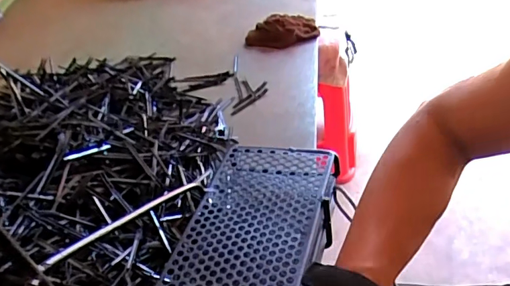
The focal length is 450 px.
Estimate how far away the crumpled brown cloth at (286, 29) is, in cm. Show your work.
Edges: (249, 31), (319, 34)
True size ≈ 15.0 cm
Size in the image = √((319 - 249)² + (34 - 31)²) = 70 px
Depth = focal length · true size / size in the image = 450 · 15.0 / 70 = 96.4 cm
